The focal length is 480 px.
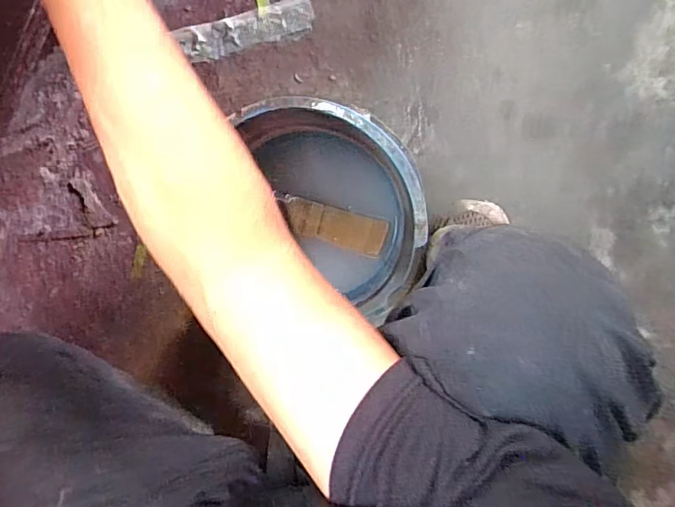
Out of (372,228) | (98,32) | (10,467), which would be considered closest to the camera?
(98,32)

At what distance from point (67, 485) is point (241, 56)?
0.612m

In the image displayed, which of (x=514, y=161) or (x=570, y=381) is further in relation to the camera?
(x=514, y=161)

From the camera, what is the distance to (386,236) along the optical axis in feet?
2.127

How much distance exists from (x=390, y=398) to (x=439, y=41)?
0.603m

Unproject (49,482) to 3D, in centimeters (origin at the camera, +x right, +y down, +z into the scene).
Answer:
(-29.5, 23.2, 48.5)

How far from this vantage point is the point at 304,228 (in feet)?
2.158

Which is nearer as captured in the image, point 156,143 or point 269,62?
point 156,143

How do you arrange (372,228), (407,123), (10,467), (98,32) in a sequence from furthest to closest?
(407,123), (372,228), (10,467), (98,32)

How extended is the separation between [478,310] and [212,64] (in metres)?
0.646

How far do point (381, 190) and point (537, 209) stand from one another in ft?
0.817

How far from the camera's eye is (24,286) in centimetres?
81.0

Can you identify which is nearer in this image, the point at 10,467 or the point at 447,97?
the point at 10,467

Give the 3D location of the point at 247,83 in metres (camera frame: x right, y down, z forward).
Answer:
(-0.144, -0.270, 0.734)

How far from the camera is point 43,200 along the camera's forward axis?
791mm

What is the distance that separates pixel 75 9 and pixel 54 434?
0.441 m

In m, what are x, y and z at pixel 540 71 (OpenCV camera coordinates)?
(0.281, -0.258, 0.691)

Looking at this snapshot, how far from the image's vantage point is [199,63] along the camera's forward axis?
0.735 m

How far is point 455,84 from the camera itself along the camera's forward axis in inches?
27.75

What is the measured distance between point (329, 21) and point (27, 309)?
709 millimetres

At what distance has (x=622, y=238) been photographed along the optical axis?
71.9cm

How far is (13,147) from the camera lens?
2.553 feet

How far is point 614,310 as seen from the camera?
0.254m
